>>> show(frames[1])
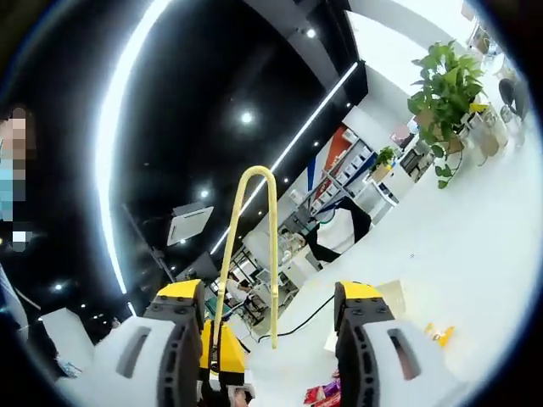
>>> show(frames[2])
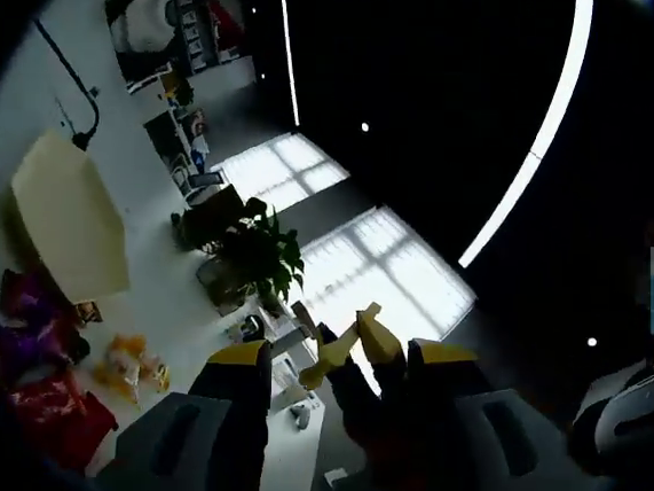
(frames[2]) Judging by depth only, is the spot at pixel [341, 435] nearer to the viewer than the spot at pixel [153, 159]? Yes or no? no
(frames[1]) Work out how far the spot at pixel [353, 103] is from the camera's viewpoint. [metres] Close to 4.01 metres.
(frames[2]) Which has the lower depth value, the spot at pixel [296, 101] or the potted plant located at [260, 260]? It looks like the potted plant located at [260, 260] is nearer.
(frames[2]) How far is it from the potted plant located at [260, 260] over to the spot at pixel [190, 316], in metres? Roughly 0.35 metres.
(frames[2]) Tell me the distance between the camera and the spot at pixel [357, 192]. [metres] That's 3.09 metres.
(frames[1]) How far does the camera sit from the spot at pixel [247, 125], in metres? Roughly 2.74 metres.
